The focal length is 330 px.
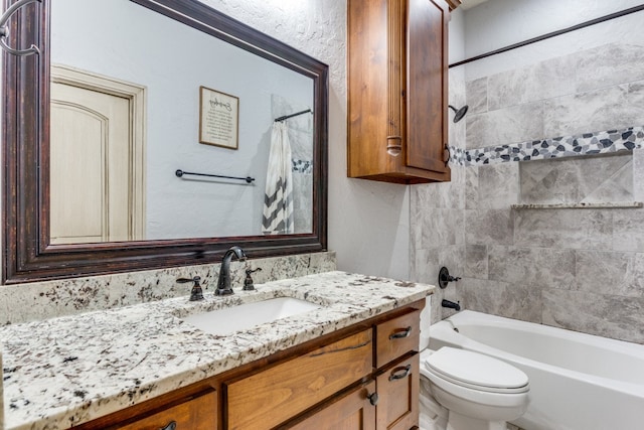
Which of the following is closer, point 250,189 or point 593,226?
point 250,189

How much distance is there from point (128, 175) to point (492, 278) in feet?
8.28

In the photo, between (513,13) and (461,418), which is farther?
(513,13)

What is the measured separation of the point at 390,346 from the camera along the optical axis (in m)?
1.09

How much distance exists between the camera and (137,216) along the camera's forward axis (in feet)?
3.35

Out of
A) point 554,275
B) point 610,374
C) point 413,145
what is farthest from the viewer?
point 554,275

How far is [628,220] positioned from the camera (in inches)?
78.9

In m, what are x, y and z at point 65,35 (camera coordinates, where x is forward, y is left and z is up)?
(0.90, 0.69, 0.48)

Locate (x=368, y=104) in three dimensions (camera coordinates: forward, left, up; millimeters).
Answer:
(1608, -226, 535)

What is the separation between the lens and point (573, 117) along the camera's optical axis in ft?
7.22

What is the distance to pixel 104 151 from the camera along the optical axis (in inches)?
37.9

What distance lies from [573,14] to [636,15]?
1.13 feet

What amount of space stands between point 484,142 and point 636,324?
1492 mm

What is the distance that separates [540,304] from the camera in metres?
2.33

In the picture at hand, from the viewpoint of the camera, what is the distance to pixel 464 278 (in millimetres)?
2686

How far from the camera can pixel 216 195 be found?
1.22m

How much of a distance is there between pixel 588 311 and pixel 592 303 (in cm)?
6

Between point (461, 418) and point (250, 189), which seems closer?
point (250, 189)

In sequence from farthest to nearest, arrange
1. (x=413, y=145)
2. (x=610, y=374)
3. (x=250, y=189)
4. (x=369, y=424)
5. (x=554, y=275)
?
(x=554, y=275) > (x=610, y=374) > (x=413, y=145) > (x=250, y=189) > (x=369, y=424)

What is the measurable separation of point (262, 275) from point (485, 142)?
214 cm

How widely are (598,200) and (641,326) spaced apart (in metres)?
0.77

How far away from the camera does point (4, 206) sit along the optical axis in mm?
798

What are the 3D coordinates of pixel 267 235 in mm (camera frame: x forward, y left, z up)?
(1390, 229, -84)
